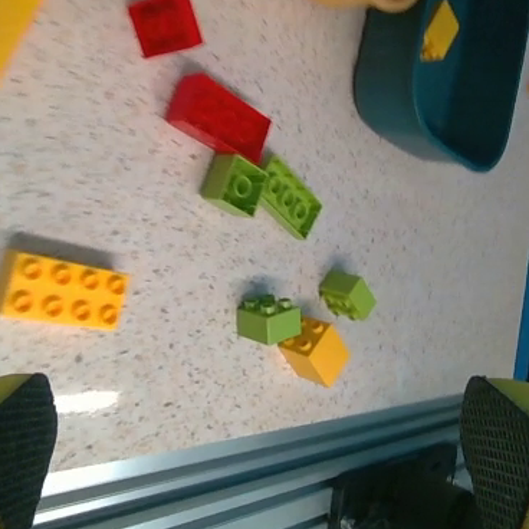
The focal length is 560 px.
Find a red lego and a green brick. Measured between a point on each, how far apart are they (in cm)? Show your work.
Red lego: at (203, 109), depth ≈ 33.0 cm
Green brick: at (347, 296), depth ≈ 42.2 cm
Offset across the image ≈ 16.1 cm
Depth offset = 42.2 - 33.0 = 9.2 cm
Distance = √(offset across the image² + depth offset²) = √(16.1² + 9.2²) = 18.5 cm
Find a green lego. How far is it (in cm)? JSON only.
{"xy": [289, 200], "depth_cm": 40.2}
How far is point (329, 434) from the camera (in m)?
0.475
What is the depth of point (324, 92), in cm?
43.1
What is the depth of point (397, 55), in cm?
41.0
